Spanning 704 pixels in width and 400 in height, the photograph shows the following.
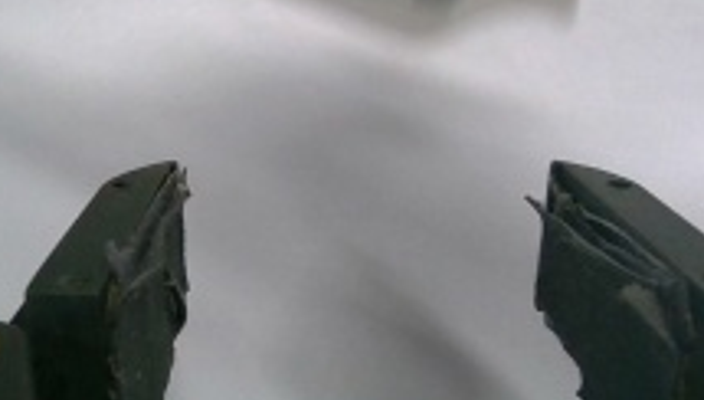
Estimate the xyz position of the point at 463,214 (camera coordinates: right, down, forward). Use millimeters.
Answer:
(22, 3, 146)

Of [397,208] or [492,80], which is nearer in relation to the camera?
[397,208]

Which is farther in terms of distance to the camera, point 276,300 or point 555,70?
point 555,70

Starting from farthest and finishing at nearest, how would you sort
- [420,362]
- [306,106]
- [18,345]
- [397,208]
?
[306,106] > [397,208] > [420,362] > [18,345]

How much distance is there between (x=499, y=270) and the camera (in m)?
0.137

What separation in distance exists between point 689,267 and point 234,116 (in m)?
0.115

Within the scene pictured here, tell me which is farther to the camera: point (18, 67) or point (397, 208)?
point (18, 67)

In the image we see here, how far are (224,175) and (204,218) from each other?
1.2cm

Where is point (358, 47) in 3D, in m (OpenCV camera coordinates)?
(0.001, -0.039, 0.180)

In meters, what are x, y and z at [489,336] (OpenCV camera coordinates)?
(0.024, 0.024, 0.129)

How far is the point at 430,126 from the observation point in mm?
161

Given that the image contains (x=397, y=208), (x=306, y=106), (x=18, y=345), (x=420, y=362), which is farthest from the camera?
(x=306, y=106)

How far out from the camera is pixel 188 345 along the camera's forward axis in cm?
13.0

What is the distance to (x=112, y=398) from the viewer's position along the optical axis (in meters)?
0.068

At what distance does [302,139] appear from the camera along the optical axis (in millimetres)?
161

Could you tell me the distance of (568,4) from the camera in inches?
7.30

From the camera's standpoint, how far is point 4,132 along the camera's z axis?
0.553 ft

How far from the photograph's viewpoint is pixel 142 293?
7.6cm

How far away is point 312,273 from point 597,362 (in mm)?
64

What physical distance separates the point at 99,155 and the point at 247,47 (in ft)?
0.157

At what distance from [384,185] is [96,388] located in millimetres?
92

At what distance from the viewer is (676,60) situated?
170 mm

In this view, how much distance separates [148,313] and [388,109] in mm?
99
